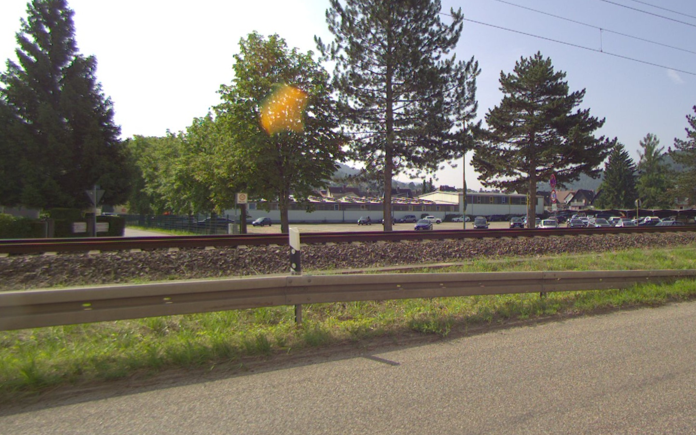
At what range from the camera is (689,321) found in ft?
20.1

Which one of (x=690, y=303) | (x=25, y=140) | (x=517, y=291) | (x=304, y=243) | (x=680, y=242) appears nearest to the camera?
(x=517, y=291)

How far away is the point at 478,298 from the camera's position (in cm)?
743

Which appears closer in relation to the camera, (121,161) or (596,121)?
(121,161)

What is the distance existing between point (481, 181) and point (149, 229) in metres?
34.3

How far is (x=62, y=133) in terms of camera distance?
85.2 feet

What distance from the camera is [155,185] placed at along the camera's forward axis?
179 ft

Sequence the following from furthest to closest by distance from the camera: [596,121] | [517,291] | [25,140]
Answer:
[596,121] > [25,140] > [517,291]

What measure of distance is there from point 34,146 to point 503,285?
25.8 m

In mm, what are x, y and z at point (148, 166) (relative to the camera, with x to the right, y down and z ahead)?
(-22097, -5574, 55433)

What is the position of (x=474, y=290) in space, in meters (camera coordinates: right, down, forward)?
(1.76, 0.96, 6.43)

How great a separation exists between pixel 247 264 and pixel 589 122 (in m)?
30.1

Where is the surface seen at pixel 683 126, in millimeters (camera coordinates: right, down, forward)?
(34991, -9124, 45887)

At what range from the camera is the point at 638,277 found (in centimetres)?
817

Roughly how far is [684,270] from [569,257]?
2.41 metres

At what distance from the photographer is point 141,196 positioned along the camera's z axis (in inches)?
2335

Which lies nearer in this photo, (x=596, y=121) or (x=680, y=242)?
(x=680, y=242)

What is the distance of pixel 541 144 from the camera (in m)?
31.4

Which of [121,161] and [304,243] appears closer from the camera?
[304,243]

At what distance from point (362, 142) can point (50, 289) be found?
19682 mm

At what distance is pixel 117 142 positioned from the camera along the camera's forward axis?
2935 centimetres

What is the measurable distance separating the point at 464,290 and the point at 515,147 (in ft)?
88.5

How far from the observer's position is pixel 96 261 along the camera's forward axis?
8.27 m
